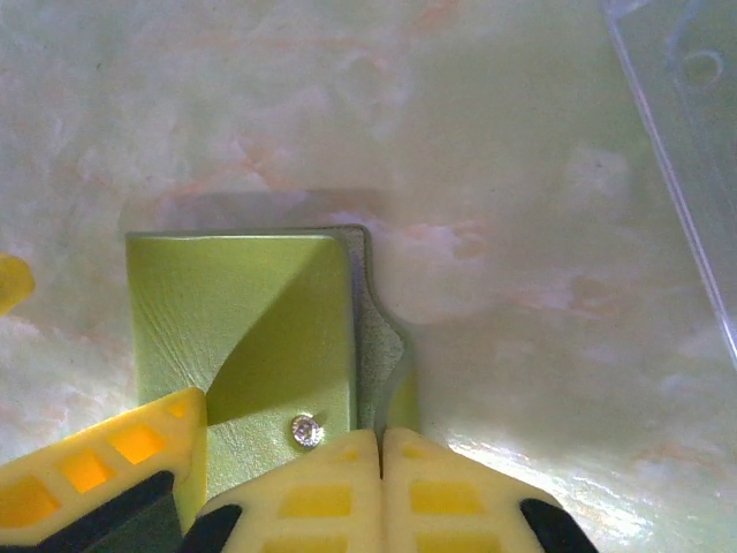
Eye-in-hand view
The small silver snap stud is at a depth of 11.8 cm.
Relative to my fingers, the small silver snap stud is on my left.
